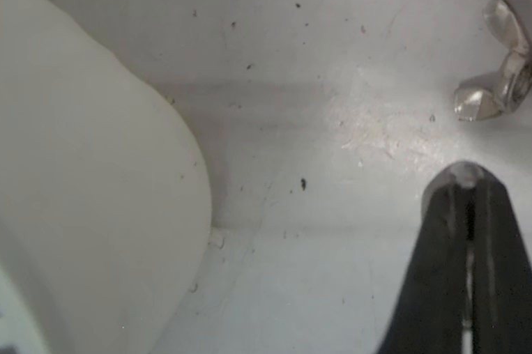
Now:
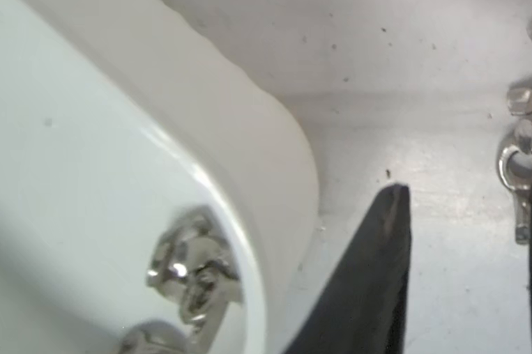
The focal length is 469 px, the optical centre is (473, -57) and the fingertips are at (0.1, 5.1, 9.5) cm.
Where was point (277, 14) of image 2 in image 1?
out of view
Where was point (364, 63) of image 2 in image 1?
[272, 46]
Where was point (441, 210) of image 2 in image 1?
[369, 231]
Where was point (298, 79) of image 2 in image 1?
[188, 64]
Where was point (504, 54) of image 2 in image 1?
[453, 43]
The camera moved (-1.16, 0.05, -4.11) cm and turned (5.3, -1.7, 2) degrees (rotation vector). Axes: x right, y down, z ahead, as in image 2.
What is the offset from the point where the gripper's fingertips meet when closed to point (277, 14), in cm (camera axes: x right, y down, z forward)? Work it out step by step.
In image 1: out of view, so can't triangulate
Estimated depth ≈ 17.5 cm
Right of the camera = (x − centre x) × depth ÷ focal length = (277 − 473) × 17.5 ÷ 469 = -7.3 cm
Down from the camera = (y − centre y) × depth ÷ focal length = (14 − (-57)) × 17.5 ÷ 469 = 2.6 cm
From the fingertips = (right, down, depth) − fingertips = (-7.3, 2.6, 17.5) − (0.1, 5.1, 9.5) = (-7.4, -2.5, 8.0) cm
Between the fingers? no
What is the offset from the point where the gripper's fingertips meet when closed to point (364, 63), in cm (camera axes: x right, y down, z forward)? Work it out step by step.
In image 1: (272, 46)
Lens distortion: small
Corrected for the turn = (272, 46) rotated by (-5.3, 1.7, -2) degrees = (288, 98)
Parallax in x = 288 − 364 = -76 px
Pixels from centre = 288 − 473 = -185 px
Depth = (focal length × move right − pixels from centre × move ahead) ÷ parallax = (469 × (-1.16) − (-185) × (-4.11)) ÷ (-76) = (-544.04 − 760.35) ÷ (-76) = -1304.39 ÷ (-76) = 17.2 cm
Right of the camera ≈ -4.0 cm
Down from the camera ≈ 4.1 cm
From the fingertips = (right, down, depth) − fingertips = (-4.0, 4.1, 17.2) − (0.1, 5.1, 9.5) = (-4.1, -1.0, 7.7) cm
Between the fingers? no
